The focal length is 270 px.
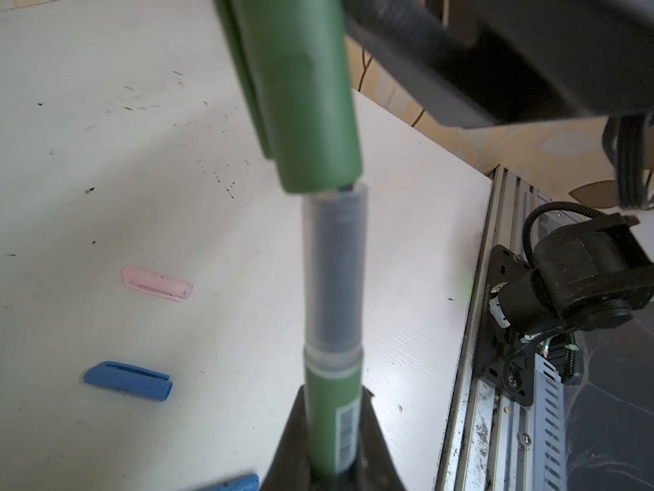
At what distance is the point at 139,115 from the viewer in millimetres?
345

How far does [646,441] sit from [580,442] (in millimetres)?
107

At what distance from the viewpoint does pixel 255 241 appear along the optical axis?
306 mm

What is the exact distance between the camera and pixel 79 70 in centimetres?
35.4

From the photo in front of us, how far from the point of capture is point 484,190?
48.2 centimetres

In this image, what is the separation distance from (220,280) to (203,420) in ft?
0.367

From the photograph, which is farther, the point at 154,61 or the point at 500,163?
the point at 500,163

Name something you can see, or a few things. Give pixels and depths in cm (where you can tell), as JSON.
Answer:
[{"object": "green pen", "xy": [334, 298]}, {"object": "table", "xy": [68, 148], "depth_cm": 29.8}]

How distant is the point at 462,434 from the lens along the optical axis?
0.881ft

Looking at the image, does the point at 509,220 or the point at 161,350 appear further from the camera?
the point at 509,220

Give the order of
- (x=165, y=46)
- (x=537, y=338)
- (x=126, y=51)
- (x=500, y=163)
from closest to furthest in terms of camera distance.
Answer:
(x=537, y=338) → (x=126, y=51) → (x=165, y=46) → (x=500, y=163)

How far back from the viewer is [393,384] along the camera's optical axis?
0.273 metres

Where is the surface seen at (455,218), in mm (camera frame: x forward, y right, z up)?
(421, 201, 39)

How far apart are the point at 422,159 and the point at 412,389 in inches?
13.62

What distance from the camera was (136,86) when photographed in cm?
36.7

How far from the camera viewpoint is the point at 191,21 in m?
0.478

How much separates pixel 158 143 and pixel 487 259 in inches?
18.17

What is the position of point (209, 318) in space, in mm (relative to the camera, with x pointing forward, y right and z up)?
(255, -108, -63)
